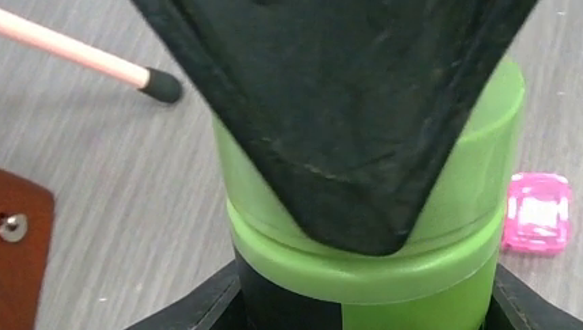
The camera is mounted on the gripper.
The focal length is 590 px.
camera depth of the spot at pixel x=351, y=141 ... 2.6 inches
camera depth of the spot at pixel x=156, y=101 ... 16.8 inches
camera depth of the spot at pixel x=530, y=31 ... 13.7 inches
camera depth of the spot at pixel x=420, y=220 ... 3.2 inches
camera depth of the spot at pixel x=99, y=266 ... 15.2 inches
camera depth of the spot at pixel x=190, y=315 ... 4.0 inches
